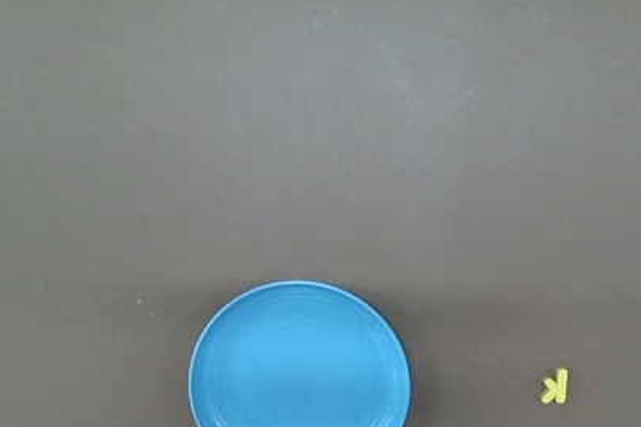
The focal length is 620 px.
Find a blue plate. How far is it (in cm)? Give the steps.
Location: (299, 386)
Endpoints: (189, 386), (410, 386)
Size in the image = 410 - 189 = 221 px
True size: about 19.8 cm
Distance from the camera = focal length * true size / size in the image = 620 * 19.8 / 221 = 55.5 cm
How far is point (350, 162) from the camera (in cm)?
53.9
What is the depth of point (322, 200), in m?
0.546
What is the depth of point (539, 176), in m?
0.541
